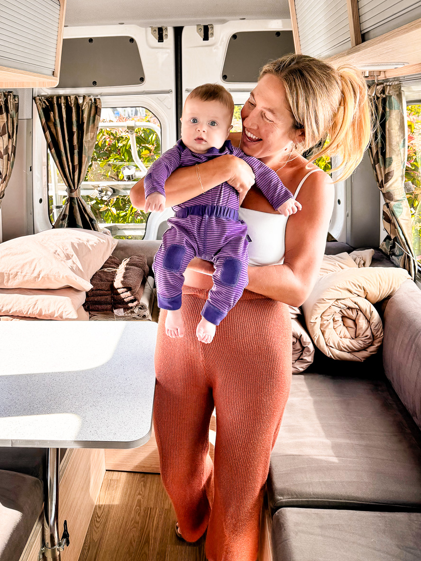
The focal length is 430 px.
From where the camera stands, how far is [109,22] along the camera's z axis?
3.23m

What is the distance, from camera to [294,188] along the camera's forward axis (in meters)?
1.24

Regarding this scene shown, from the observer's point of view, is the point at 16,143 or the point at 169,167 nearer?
the point at 169,167

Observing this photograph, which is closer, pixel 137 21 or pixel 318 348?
pixel 318 348

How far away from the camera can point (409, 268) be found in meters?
2.73

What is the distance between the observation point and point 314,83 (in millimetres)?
1107

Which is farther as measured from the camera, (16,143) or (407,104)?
(16,143)

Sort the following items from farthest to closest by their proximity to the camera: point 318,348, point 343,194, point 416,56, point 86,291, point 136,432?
point 343,194 → point 86,291 → point 318,348 → point 416,56 → point 136,432

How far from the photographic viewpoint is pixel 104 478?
6.95 ft

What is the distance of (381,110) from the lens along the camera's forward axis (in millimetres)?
2770

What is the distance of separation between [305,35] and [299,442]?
206 centimetres

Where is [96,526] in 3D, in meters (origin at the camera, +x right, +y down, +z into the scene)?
(-0.48, 1.05, 1.83)

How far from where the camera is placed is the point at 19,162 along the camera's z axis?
3.60 metres

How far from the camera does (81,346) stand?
1.52 meters

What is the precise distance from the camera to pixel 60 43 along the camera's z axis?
2.13 m

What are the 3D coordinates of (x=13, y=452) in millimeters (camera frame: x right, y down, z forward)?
(-645, 563, 1408)

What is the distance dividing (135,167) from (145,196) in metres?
2.69

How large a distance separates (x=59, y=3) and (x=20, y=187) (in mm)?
1870

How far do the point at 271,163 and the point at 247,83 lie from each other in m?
2.41

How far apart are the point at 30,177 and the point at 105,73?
1067mm

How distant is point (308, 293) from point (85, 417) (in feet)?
2.23

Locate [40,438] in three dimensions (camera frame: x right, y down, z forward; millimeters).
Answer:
(-403, 374, 1018)

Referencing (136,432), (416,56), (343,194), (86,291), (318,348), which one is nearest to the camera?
(136,432)
